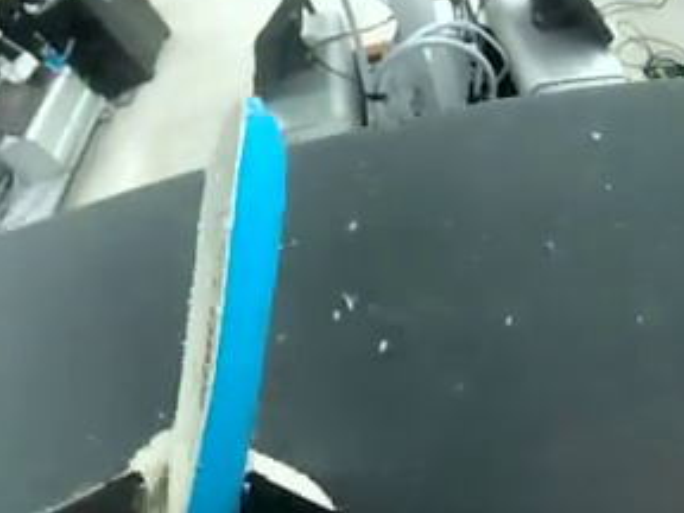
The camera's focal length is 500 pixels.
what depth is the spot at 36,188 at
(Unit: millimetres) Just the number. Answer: 1698
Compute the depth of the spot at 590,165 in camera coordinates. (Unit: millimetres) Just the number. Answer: 202
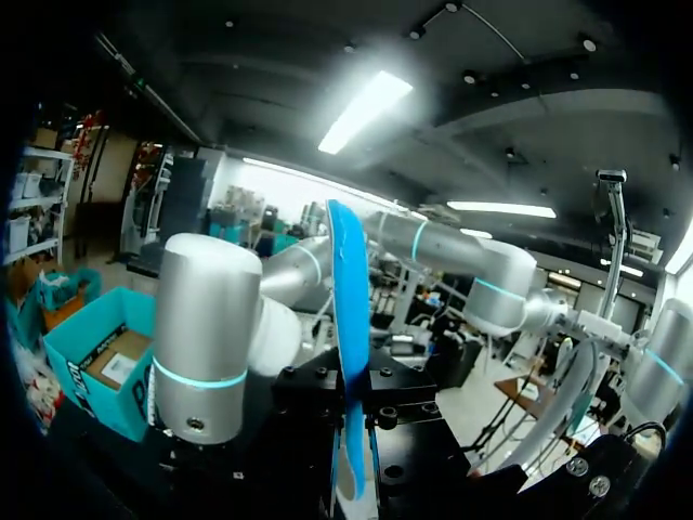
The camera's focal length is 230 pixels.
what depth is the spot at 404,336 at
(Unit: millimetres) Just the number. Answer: 2116
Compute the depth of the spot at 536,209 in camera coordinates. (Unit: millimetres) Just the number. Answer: 2723
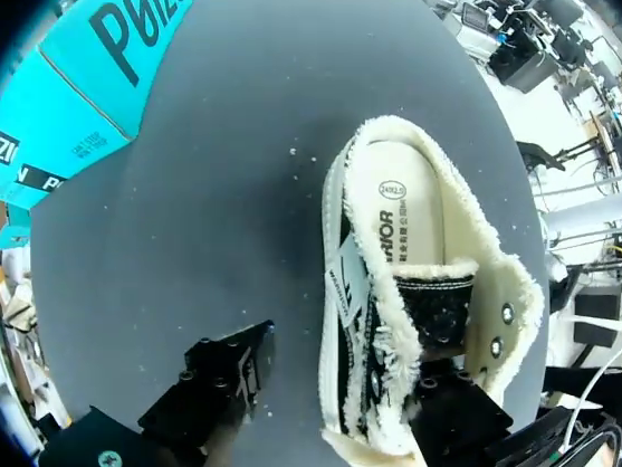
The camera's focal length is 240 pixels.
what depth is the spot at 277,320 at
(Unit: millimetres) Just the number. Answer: 150
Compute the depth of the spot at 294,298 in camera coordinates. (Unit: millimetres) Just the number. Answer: 153
